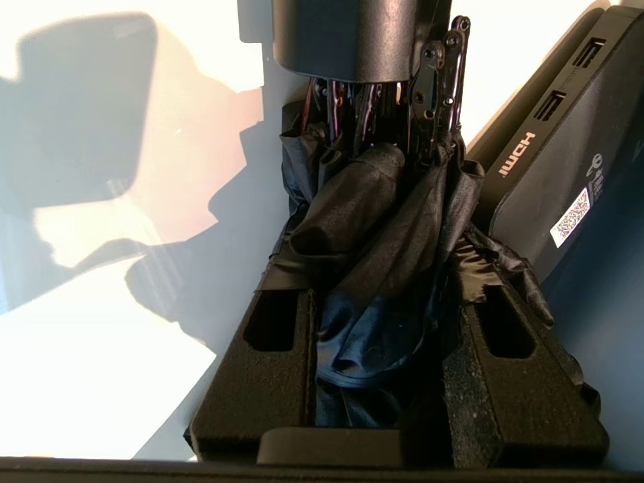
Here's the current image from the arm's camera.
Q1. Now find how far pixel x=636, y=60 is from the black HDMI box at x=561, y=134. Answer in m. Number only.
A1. 0.043

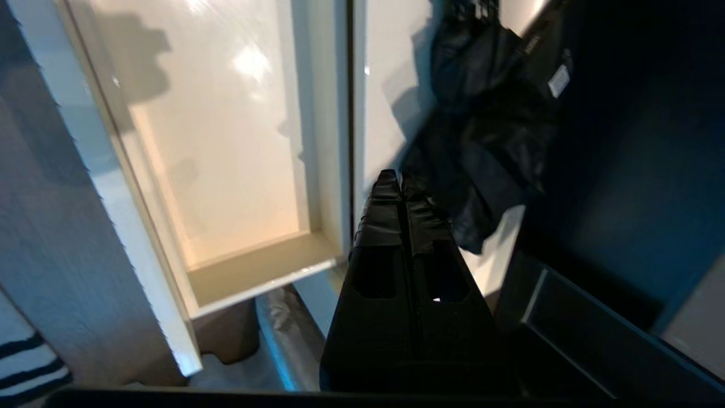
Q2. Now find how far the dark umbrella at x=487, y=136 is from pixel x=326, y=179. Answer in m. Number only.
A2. 0.230

